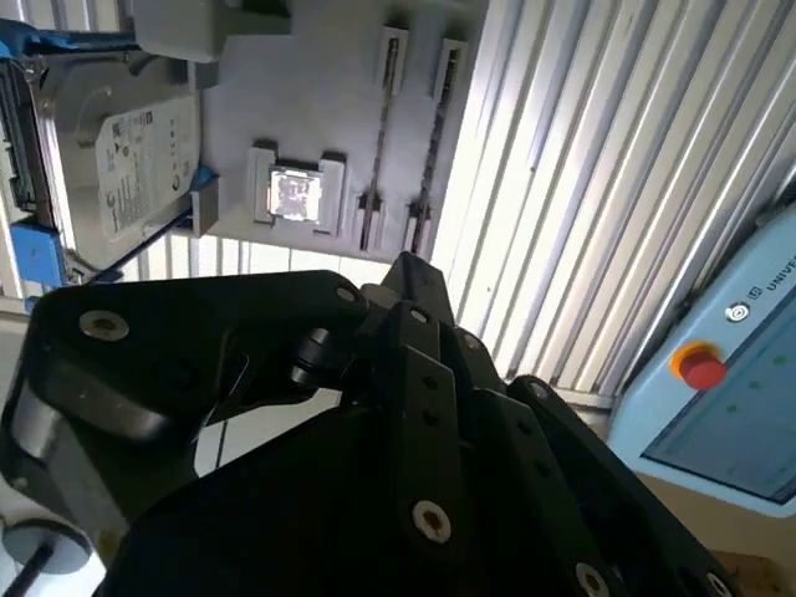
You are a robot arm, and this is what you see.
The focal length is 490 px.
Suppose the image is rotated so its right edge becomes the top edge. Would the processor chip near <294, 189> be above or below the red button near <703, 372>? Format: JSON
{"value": "below"}
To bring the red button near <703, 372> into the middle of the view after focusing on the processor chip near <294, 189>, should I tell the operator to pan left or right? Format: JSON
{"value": "right"}
